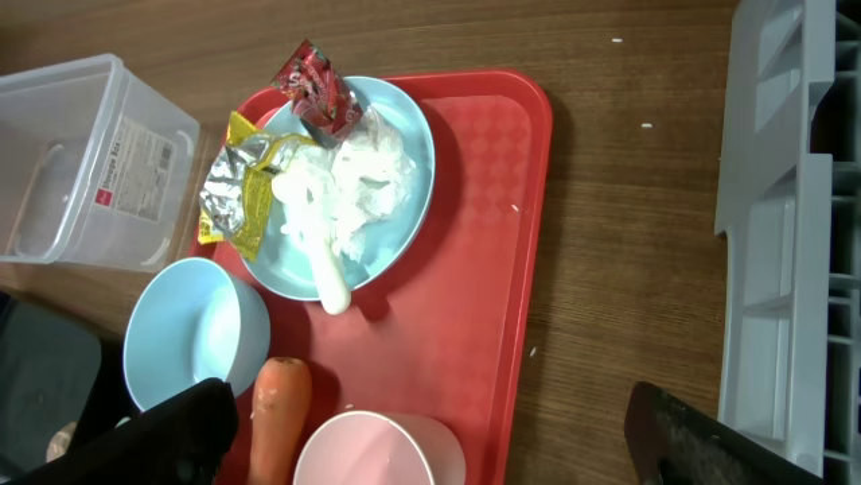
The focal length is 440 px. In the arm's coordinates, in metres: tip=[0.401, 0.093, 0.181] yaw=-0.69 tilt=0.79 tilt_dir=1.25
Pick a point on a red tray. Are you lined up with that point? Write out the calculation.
Red tray: at (417, 354)
Going straight down, the gripper lands at: (534, 384)
Error right in the image ≈ -0.076 m
Error up in the image ≈ 0.019 m
Image right, in the arm's axes = (cos(yaw), sin(yaw)) = (cos(-0.69), sin(-0.69)) = (0.771, -0.637)
Image up, in the arm's axes = (-sin(yaw), cos(yaw)) = (0.637, 0.771)
Move = error right · image right + error up · image up = -0.076 · (0.771, -0.637) + 0.019 · (0.637, 0.771) = (-0.046, 0.063) m
New position = tip + move = (0.401, 0.093) + (-0.046, 0.063) = (0.355, 0.156) m
Length of the move = √((-0.046)² + 0.063²) = 0.078 m
Lined up (within 0.02 m)? 0.078 ≥ 0.02, so no
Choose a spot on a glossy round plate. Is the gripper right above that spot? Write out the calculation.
Glossy round plate: at (279, 268)
Going straight down, the gripper lands at: (534, 384)
Error right in the image ≈ -0.197 m
Error up in the image ≈ 0.086 m
Image right, in the arm's axes = (cos(yaw), sin(yaw)) = (cos(-0.69), sin(-0.69)) = (0.771, -0.637)
Image up, in the arm's axes = (-sin(yaw), cos(yaw)) = (0.637, 0.771)
Move = error right · image right + error up · image up = -0.197 · (0.771, -0.637) + 0.086 · (0.637, 0.771) = (-0.097, 0.192) m
New position = tip + move = (0.401, 0.093) + (-0.097, 0.192) = (0.304, 0.285) m
Length of the move = √((-0.097)² + 0.192²) = 0.215 m
Lined up (within 0.02 m)? 0.215 ≥ 0.02, so no
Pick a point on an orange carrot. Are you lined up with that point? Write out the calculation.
Orange carrot: at (283, 385)
Going straight down, the gripper lands at: (534, 384)
Error right in the image ≈ -0.159 m
Error up in the image ≈ -0.003 m
Image right, in the arm's axes = (cos(yaw), sin(yaw)) = (cos(-0.69), sin(-0.69)) = (0.771, -0.637)
Image up, in the arm's axes = (-sin(yaw), cos(yaw)) = (0.637, 0.771)
Move = error right · image right + error up · image up = -0.159 · (0.771, -0.637) + (-0.003) · (0.637, 0.771) = (-0.124, 0.099) m
New position = tip + move = (0.401, 0.093) + (-0.124, 0.099) = (0.277, 0.192) m
Length of the move = √((-0.124)² + 0.099²) = 0.159 m
Lined up (within 0.02 m)? 0.159 ≥ 0.02, so no
